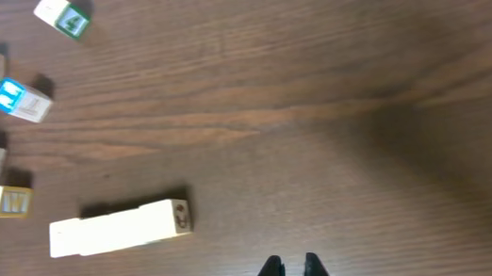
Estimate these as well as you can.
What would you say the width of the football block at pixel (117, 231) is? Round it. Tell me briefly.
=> Around 3 cm across.
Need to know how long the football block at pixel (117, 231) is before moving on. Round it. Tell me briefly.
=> Around 13 cm long.
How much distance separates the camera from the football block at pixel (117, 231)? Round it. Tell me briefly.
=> Close to 26 cm.
